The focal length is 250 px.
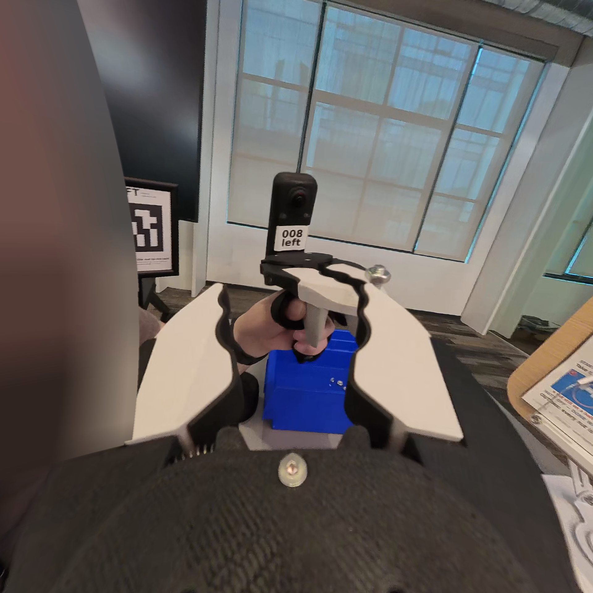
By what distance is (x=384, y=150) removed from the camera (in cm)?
266.4

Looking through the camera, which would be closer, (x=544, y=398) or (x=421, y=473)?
(x=421, y=473)

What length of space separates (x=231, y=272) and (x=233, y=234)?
0.45m

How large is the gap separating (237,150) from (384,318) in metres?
2.97

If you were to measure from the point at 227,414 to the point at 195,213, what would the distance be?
4.683 ft

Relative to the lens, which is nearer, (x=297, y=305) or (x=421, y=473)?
(x=421, y=473)

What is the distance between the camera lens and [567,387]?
1.115 feet

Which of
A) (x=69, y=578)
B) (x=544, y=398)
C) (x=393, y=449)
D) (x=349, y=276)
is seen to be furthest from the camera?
(x=544, y=398)

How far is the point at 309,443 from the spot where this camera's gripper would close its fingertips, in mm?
366

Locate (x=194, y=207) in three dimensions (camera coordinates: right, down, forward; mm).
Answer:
(-533, -468, 1304)

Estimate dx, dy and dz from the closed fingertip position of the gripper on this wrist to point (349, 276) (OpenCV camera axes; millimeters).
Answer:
(44, -10, 55)

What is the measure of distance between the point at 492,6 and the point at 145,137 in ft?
10.29

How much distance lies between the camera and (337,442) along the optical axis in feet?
1.38

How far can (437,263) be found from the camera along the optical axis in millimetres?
3076

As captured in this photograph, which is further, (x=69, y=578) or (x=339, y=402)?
(x=339, y=402)

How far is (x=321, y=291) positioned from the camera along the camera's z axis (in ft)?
0.58

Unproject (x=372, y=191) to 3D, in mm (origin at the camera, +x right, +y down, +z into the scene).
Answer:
(851, -1186, 2805)

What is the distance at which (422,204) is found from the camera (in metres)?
2.89

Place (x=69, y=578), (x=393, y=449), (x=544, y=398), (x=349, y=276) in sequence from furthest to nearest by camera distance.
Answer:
(x=544, y=398) > (x=349, y=276) > (x=393, y=449) > (x=69, y=578)

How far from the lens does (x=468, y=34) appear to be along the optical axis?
232.7 centimetres

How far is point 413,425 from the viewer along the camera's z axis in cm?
6.2

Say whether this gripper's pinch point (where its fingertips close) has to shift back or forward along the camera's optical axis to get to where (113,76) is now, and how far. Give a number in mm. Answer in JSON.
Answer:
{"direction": "forward", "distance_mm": 934}

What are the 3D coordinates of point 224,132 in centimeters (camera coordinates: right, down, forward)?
(-70.7, -161.2, 244.8)

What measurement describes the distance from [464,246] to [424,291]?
72.2 cm

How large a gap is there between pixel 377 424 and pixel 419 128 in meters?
3.37

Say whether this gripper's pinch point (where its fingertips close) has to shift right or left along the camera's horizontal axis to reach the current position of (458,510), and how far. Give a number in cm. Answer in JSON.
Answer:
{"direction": "right", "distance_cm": 3.0}

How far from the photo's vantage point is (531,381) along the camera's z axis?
1.243 ft
